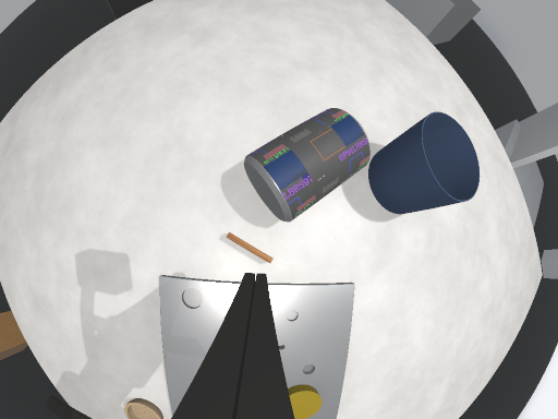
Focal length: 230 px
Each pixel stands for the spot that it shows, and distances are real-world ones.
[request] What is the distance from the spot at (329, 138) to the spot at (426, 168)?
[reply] 9.1 cm
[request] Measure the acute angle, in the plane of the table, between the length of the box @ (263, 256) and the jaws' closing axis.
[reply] 29°
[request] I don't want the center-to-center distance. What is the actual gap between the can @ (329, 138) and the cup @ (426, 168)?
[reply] 2.5 cm
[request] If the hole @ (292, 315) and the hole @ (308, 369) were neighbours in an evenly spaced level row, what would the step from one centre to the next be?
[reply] 7.5 cm
